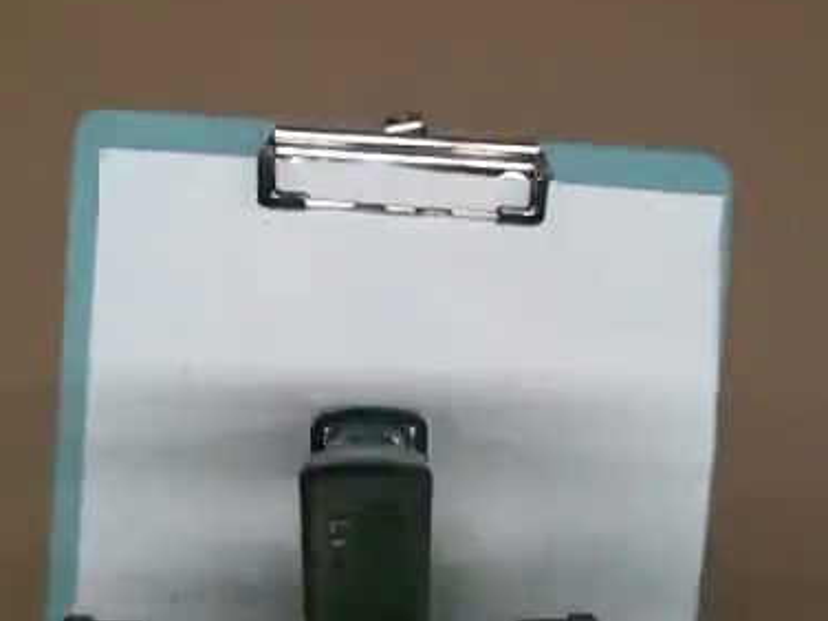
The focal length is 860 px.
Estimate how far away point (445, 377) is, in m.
0.287
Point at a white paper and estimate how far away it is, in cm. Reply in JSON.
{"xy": [553, 346], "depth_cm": 28.8}
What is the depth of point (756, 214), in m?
0.291
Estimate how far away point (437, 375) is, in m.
0.287
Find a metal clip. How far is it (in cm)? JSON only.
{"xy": [404, 146], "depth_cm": 28.3}
